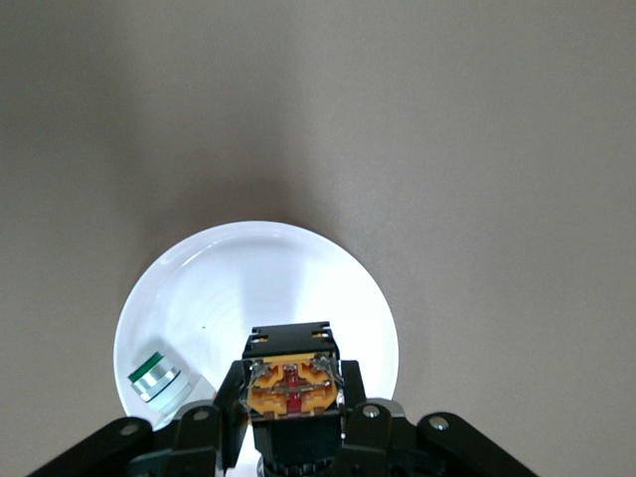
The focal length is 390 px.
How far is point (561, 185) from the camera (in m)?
0.266
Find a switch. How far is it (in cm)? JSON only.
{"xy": [290, 371], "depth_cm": 13.9}
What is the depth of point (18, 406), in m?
0.263
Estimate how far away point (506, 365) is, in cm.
27.8
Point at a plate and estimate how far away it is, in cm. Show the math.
Position in the image: (269, 279)
Endpoints: (115, 336), (386, 301)
Size in pixels = √((386 - 115)² + (336 - 301)²) = 273 px
Actual size ≈ 17.5 cm
Depth = focal length · actual size / size in pixels = 390 · 17.5 / 273 = 25.0 cm
